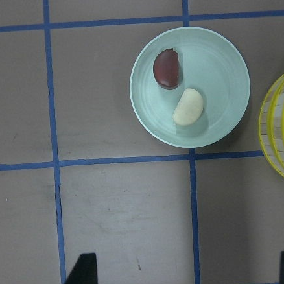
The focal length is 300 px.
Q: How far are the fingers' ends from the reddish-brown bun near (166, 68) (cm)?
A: about 36.9cm
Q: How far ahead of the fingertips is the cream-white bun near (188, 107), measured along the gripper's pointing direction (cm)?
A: about 33.3cm
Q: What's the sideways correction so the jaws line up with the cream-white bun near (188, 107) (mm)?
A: right 29mm
